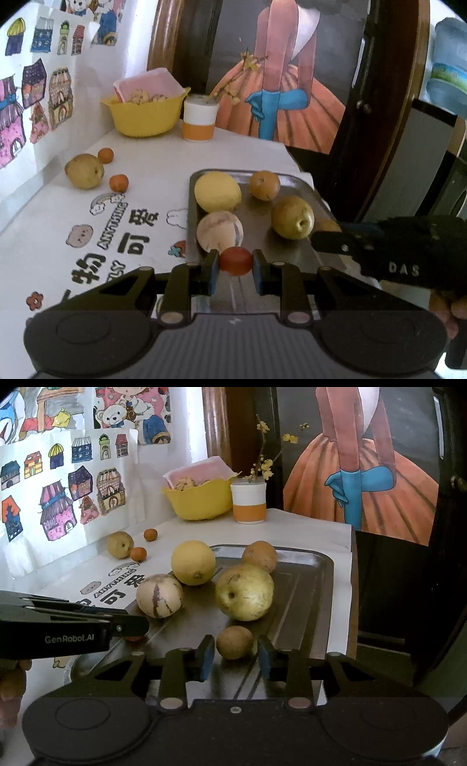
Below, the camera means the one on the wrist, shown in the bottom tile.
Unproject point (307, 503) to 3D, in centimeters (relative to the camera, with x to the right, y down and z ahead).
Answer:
(26.4, -31.2, 73.4)

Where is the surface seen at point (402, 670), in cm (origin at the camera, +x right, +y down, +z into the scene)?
(78.1, 38.8, 74.8)

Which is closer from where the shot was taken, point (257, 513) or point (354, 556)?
point (354, 556)

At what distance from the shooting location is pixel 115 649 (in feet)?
0.605

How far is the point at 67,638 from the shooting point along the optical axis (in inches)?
3.54

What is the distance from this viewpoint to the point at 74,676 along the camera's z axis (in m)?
0.140

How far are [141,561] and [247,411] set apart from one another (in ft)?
2.124

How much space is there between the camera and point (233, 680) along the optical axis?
151 millimetres

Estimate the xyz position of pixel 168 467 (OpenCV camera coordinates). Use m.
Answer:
(-0.194, -0.350, 0.544)

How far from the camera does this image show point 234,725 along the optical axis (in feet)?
0.157

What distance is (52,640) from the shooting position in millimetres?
81

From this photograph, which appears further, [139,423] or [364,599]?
[364,599]

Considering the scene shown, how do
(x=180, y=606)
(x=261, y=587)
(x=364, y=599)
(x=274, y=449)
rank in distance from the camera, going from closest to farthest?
(x=261, y=587), (x=180, y=606), (x=274, y=449), (x=364, y=599)

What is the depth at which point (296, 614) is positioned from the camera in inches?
8.18

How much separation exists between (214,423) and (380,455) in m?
0.545

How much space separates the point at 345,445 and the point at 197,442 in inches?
19.38

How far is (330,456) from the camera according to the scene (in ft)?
1.960

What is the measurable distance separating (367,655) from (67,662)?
3.551 ft

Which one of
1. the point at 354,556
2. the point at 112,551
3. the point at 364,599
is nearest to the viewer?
the point at 354,556

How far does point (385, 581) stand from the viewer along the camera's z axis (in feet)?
2.371

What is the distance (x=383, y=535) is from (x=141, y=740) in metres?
0.853

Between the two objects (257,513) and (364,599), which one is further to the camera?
(364,599)

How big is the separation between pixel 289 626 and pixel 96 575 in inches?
13.02
